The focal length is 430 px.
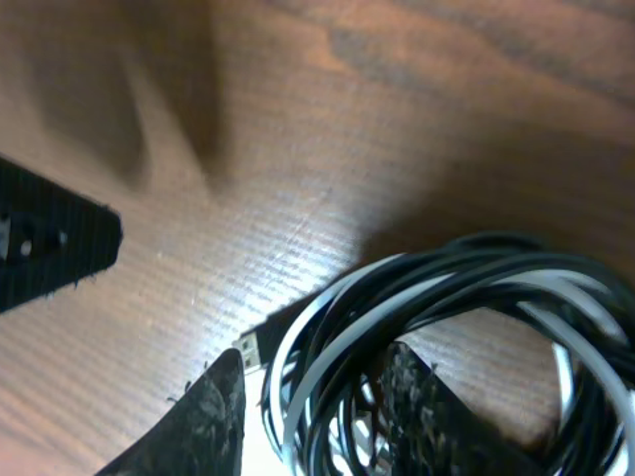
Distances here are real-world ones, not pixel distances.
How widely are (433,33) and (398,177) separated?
0.04m

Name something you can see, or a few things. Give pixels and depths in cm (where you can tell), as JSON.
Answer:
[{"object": "USB plug", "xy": [253, 349], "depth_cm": 14.6}, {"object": "cables", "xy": [507, 304]}]

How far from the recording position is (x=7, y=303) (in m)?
0.09

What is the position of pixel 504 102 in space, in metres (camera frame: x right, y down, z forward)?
(0.051, -0.037, 0.117)

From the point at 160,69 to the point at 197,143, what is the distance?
0.03m

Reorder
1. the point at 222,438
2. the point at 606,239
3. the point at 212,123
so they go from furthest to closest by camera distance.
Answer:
the point at 212,123 → the point at 606,239 → the point at 222,438

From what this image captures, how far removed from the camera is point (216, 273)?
14.8cm

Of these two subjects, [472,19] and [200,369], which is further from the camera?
[200,369]

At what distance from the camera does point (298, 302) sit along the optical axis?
0.14m

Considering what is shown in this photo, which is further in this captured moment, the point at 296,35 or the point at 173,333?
the point at 173,333

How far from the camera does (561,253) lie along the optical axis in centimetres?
10.7

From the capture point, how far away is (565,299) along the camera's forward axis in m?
0.11

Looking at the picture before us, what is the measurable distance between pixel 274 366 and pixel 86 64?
0.425 feet

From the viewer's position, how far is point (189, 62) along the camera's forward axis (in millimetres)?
143

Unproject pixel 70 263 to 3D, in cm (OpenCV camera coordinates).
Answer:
(-5.9, 0.6, 10.0)

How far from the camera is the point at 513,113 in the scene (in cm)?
11.7

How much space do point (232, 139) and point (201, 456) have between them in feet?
0.33

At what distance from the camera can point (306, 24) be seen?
0.13 meters
